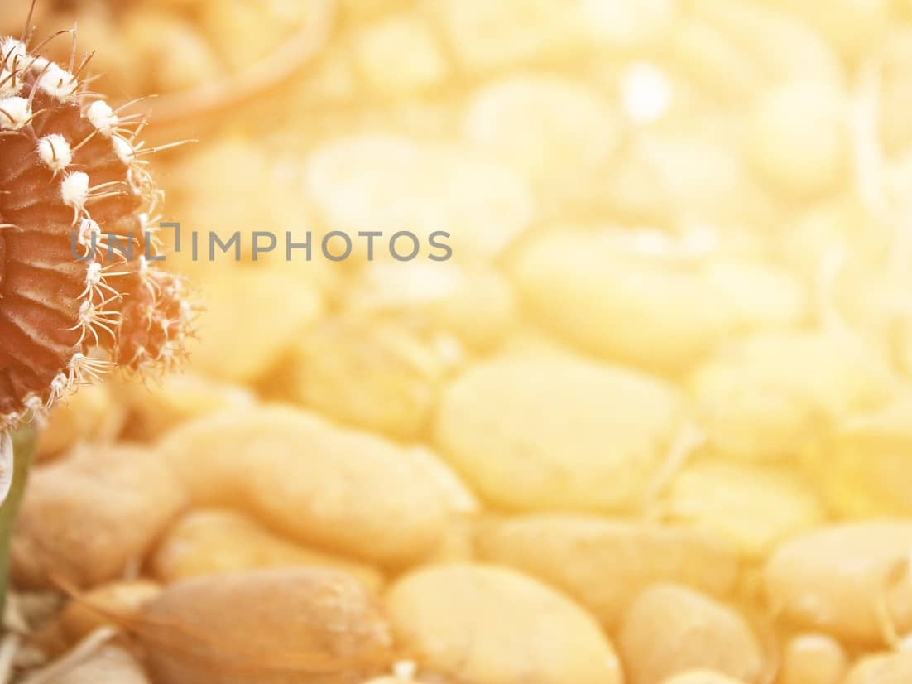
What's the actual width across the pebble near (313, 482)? 1.8 cm
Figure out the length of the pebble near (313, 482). 4.5 cm
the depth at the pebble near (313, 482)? 24.6 cm
